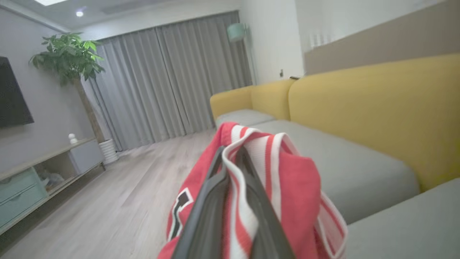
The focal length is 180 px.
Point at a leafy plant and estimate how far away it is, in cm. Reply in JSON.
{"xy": [69, 58], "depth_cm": 226.0}
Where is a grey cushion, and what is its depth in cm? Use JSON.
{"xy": [369, 182], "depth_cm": 57.7}
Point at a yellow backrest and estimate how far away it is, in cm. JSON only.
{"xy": [385, 105], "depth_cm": 70.4}
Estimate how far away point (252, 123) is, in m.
1.706
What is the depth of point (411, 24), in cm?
78.2
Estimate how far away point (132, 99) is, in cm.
337.6
